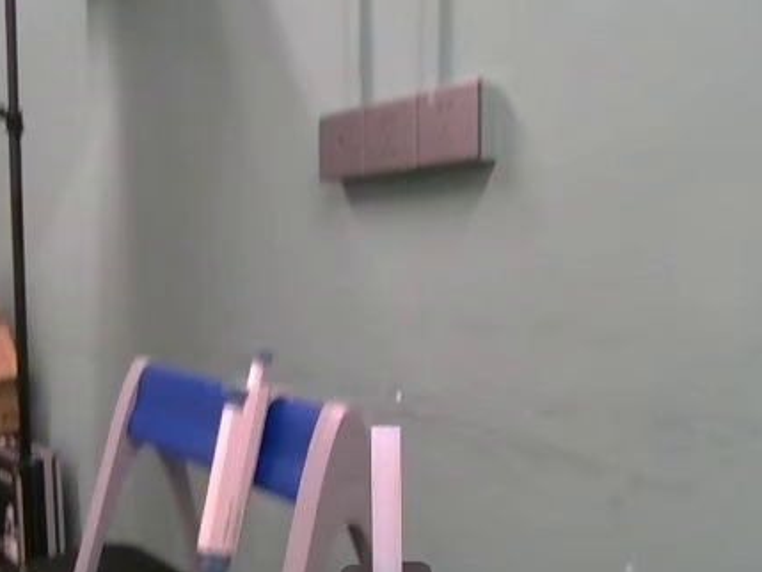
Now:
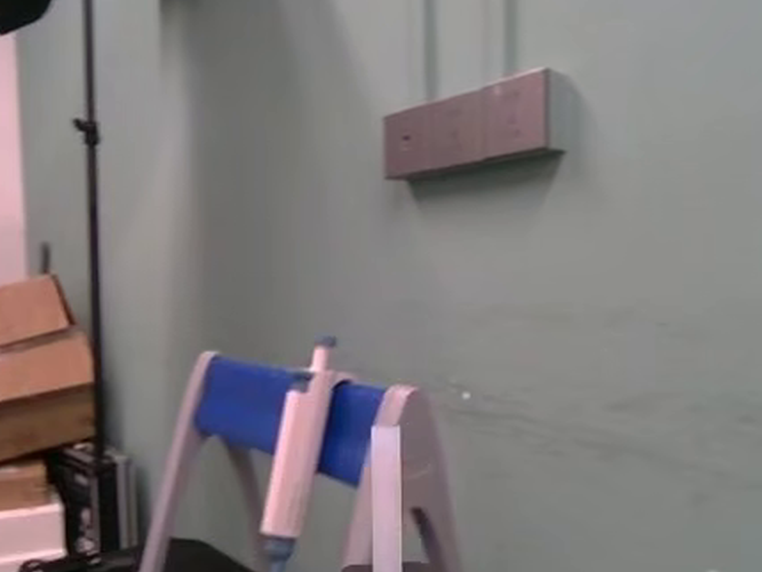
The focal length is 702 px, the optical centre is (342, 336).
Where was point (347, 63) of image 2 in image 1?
[282, 60]
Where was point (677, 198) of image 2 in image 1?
[602, 211]
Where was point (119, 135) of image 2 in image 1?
[44, 120]
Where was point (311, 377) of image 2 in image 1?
[247, 394]
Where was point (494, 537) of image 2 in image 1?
[426, 535]
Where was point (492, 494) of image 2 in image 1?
[424, 494]
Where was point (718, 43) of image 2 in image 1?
[642, 64]
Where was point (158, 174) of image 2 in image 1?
[86, 163]
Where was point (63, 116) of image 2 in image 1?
out of view
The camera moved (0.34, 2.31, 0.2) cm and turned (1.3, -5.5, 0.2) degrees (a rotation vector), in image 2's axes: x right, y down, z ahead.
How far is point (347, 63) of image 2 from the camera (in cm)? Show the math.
Match in image 1: (282, 60)
Lens distortion: small
With the camera's turn undone = (282, 60) rotated by (-1.3, 5.5, -0.2) degrees = (349, 79)
Shift in y = 79 − 63 = 16 px
Pixels from centre = 79 − 336 = -257 px
Depth = (focal length × move down − pixels from centre × move ahead) ÷ shift = (702 × 2.31 − (-257) × 0.2) ÷ 16 = (1621.62 − (-51.4)) ÷ 16 = 1673.02 ÷ 16 = 104.6 cm
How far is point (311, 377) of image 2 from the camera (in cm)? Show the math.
Match in image 1: (247, 394)
Lens distortion: small
With the camera's turn undone = (247, 394) rotated by (-1.3, 5.5, -0.2) degrees = (315, 410)
Shift in y = 410 − 377 = 33 px
Pixels from centre = 410 − 336 = 74 px
Depth = (focal length × move down − pixels from centre × move ahead) ÷ shift = (702 × 2.31 − 74 × 0.2) ÷ 33 = (1621.62 − 14.8) ÷ 33 = 1606.82 ÷ 33 = 48.7 cm
